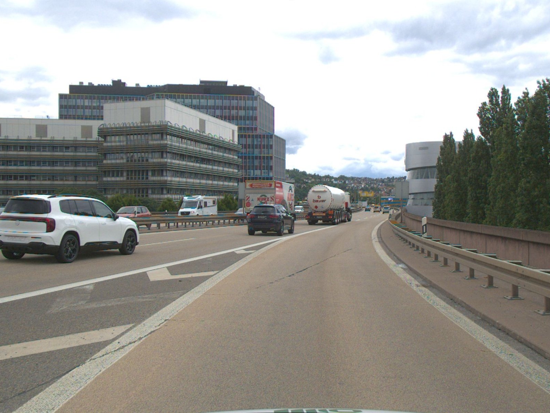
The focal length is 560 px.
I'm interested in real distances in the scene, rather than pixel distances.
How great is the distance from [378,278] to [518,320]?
16.8ft

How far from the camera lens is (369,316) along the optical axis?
27.0ft

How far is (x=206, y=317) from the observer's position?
7.79 m

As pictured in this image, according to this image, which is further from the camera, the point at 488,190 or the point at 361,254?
the point at 488,190

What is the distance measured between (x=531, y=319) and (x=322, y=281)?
195 inches

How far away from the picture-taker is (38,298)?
9122mm

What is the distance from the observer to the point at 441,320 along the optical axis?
26.2 ft

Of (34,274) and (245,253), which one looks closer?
(34,274)

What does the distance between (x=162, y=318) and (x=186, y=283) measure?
3545 millimetres

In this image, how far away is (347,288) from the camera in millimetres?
10909

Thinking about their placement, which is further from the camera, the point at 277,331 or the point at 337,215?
the point at 337,215

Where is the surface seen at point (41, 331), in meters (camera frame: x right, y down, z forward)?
(-2.85, 1.45, 6.84)

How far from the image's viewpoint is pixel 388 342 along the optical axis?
21.7 ft

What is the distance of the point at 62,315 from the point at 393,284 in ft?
21.9

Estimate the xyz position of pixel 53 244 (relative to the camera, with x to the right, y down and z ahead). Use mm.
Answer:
(-5412, 883, 13729)

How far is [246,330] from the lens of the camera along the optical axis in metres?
7.03

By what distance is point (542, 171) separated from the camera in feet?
147

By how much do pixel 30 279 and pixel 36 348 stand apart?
18.9ft

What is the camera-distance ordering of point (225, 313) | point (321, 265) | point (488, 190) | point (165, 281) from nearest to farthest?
point (225, 313), point (165, 281), point (321, 265), point (488, 190)

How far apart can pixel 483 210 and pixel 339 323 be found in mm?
72501

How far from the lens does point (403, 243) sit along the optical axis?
75.5 feet

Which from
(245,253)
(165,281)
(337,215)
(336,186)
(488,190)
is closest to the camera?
(165,281)

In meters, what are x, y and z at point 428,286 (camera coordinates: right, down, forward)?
(3.22, 1.61, 11.61)
